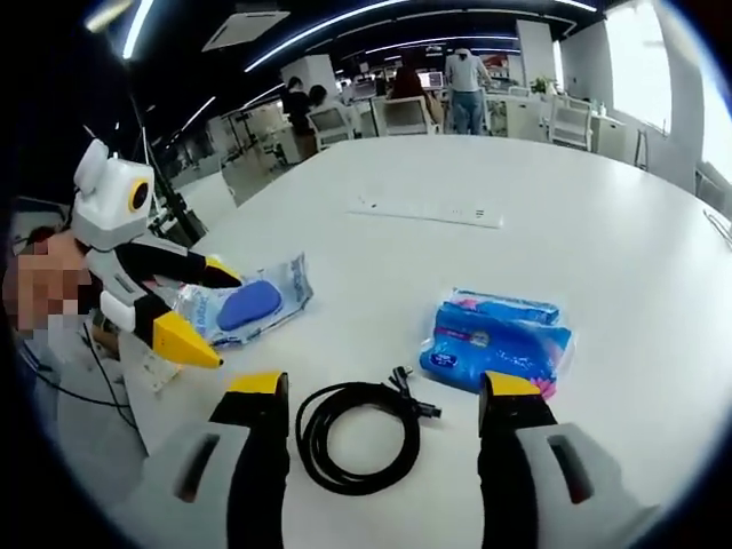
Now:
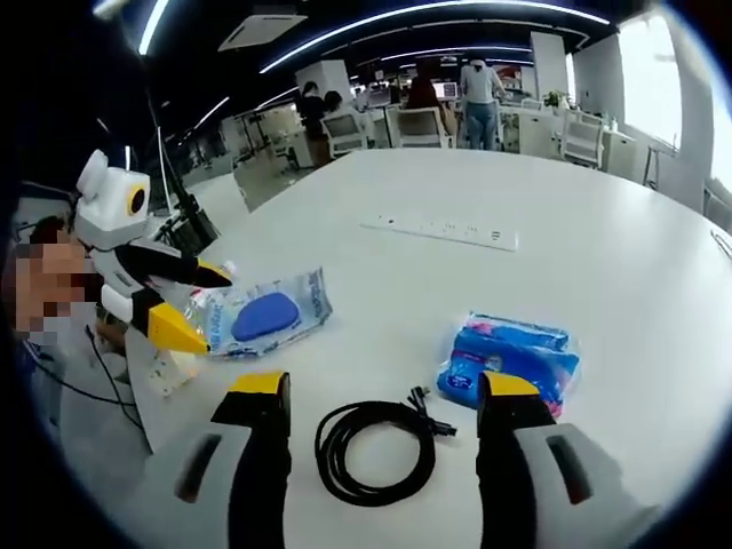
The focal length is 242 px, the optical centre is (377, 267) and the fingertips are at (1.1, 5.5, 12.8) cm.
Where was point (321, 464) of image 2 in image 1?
[304, 451]
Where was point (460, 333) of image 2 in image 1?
[441, 308]
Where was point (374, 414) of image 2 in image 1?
[355, 397]
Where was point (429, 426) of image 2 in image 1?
[413, 407]
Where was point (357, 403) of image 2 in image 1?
[337, 384]
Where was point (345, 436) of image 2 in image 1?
[327, 420]
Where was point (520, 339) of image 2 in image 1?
[507, 313]
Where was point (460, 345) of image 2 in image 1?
[442, 322]
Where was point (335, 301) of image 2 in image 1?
[315, 285]
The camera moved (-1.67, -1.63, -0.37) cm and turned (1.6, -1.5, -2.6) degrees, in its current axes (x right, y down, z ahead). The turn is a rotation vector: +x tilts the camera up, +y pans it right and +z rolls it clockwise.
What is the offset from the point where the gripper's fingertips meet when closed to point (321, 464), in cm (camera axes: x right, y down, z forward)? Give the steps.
Same point in image 1: (304, 451)
Lens distortion: too large to triangulate
Depth by eye ~ 16.0 cm
Right of the camera ~ -5.1 cm
Down from the camera ~ 17.9 cm
From the fingertips = (right, down, depth) - fingertips = (-5.1, 17.9, 16.0) - (1.1, 5.5, 12.8) = (-6.2, 12.4, 3.2) cm
Would closing now pinch that exact spot? no
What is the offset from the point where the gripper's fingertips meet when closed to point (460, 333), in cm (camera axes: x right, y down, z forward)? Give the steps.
Same point in image 1: (441, 308)
Lens distortion: too large to triangulate
Depth by eye ~ 20.8 cm
Right of the camera ~ 7.6 cm
Down from the camera ~ 6.1 cm
From the fingertips = (right, down, depth) - fingertips = (7.6, 6.1, 20.8) - (1.1, 5.5, 12.8) = (6.5, 0.6, 8.0) cm
Would closing now pinch that exact spot? no
